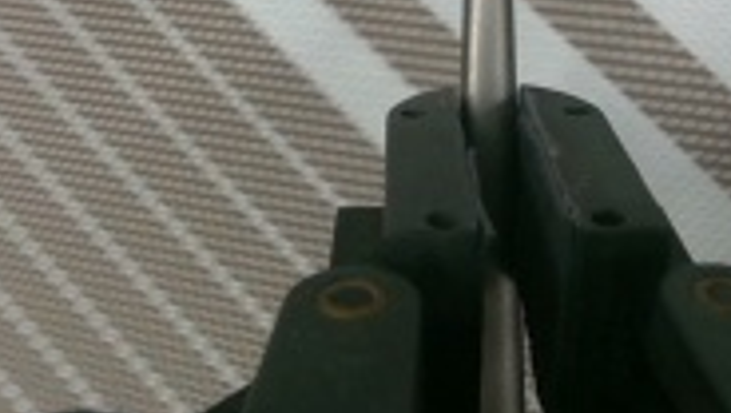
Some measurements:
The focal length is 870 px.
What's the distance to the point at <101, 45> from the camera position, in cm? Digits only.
15.9

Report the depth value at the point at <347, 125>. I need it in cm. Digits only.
14.8

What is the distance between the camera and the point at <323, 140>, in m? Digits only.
0.149

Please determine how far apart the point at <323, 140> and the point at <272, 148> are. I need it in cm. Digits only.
1.0

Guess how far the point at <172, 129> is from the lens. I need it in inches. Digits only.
6.2

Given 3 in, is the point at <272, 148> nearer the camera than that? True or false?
False

